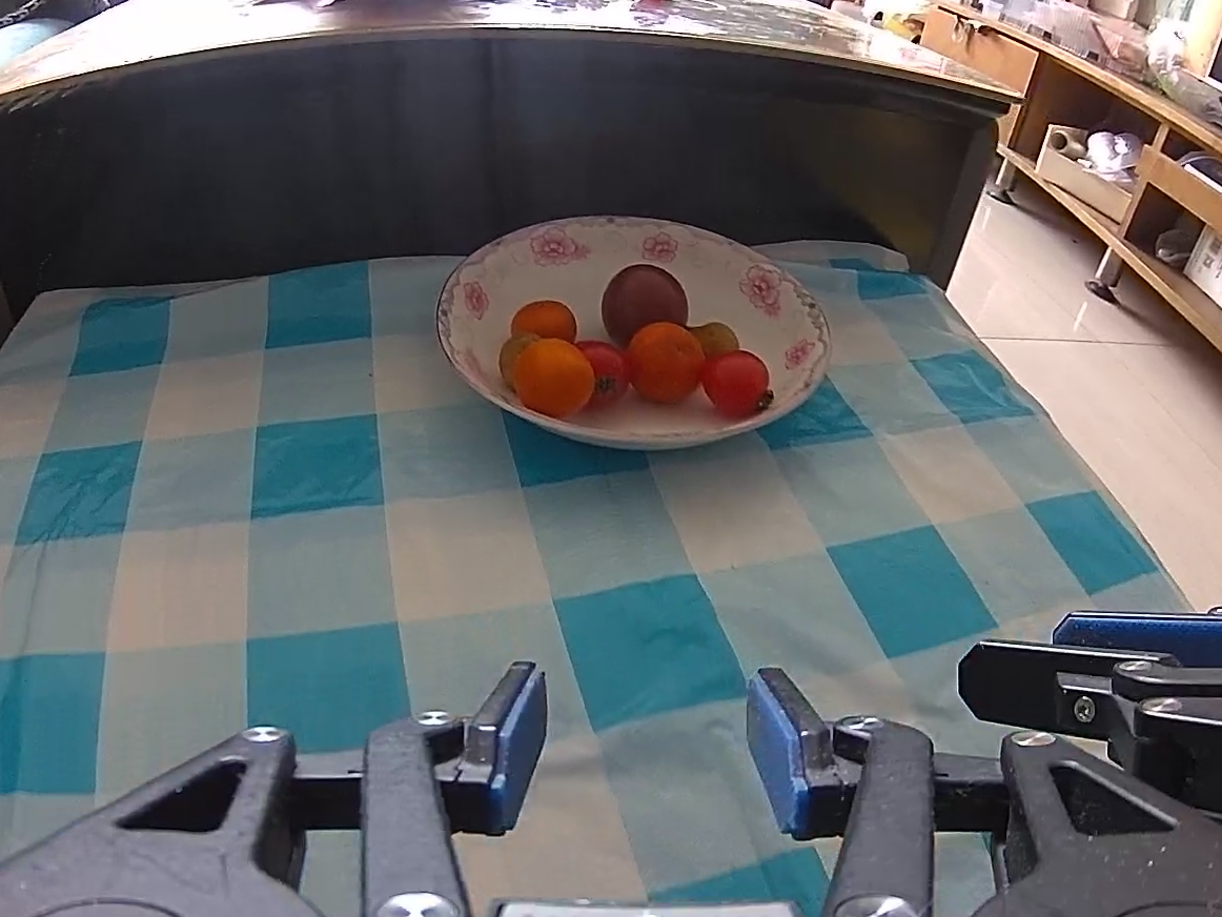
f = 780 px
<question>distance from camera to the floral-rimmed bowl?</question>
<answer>0.378 metres from the camera.</answer>
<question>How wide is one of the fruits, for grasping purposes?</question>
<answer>Close to 0.033 metres.</answer>
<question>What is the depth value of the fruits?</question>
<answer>Around 0.321 metres.</answer>
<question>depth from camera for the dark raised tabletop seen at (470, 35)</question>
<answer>Depth: 0.311 metres.</answer>
